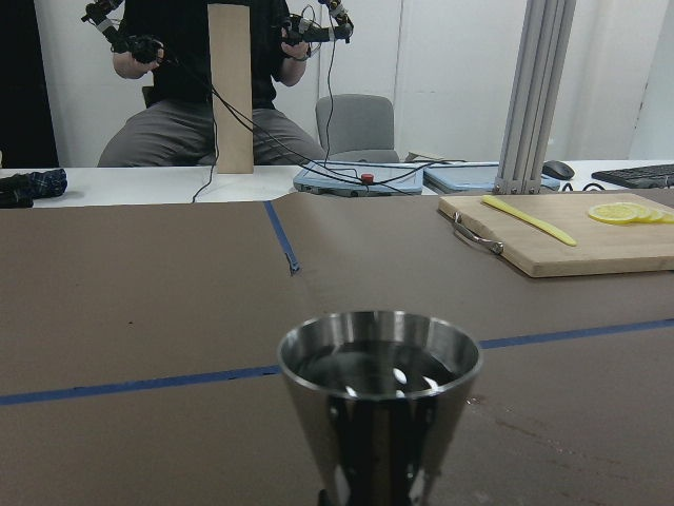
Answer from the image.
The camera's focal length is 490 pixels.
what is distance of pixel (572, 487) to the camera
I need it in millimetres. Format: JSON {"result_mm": 255}
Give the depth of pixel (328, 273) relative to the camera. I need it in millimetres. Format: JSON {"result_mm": 487}
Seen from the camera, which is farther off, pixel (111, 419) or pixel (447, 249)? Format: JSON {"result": "pixel (447, 249)"}
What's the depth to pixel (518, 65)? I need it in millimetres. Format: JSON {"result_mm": 704}
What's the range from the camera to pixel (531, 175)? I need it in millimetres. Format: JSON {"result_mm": 759}
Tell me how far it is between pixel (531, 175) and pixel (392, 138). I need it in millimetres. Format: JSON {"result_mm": 1653}
